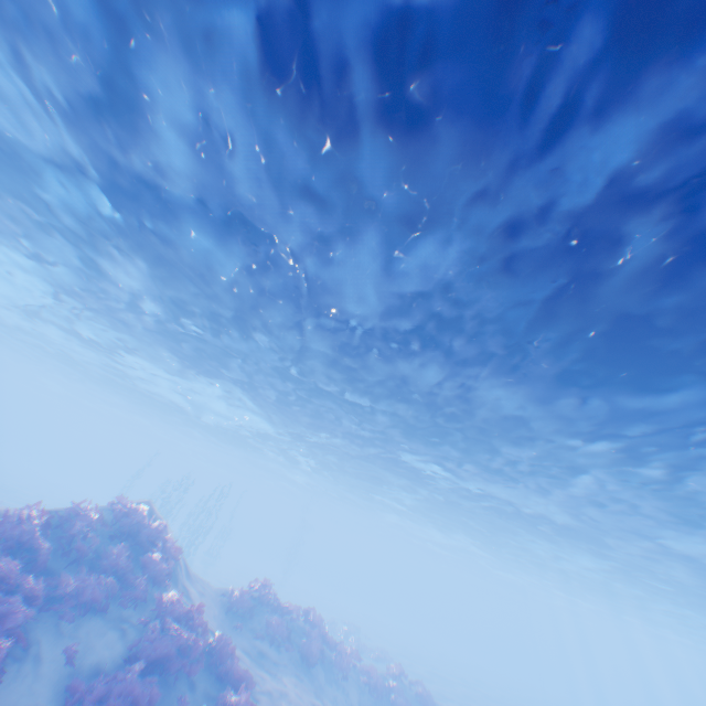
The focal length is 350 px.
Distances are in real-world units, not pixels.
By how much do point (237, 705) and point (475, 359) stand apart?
41.8 ft

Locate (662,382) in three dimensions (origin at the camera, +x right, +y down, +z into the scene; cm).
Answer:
(866, 82, 988)

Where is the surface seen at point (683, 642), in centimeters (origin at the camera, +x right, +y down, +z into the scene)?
(4566, 4002, 4878)

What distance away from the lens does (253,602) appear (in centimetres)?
1670

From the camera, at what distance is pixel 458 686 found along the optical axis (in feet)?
104

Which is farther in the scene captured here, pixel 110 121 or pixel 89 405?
pixel 89 405

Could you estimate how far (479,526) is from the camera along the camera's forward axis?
3403 cm

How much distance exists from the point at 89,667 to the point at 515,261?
14.9 m

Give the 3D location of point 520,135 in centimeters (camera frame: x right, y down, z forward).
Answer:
(294, -384, 622)

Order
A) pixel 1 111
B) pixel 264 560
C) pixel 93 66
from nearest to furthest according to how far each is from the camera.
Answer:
pixel 93 66 → pixel 1 111 → pixel 264 560

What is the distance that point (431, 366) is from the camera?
13.5 metres

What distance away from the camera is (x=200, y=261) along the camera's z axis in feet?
43.3

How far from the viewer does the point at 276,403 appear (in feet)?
80.2

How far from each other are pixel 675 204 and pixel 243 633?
20319mm

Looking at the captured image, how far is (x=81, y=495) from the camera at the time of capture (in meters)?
49.6

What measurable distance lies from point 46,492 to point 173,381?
26299 millimetres

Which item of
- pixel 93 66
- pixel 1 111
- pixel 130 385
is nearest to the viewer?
pixel 93 66

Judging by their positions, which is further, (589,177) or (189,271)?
(189,271)

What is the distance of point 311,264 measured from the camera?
1105cm

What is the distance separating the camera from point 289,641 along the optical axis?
16.4m

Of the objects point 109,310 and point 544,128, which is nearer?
point 544,128

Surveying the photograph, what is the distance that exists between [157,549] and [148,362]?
17906 mm

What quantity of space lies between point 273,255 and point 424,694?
80.8 feet
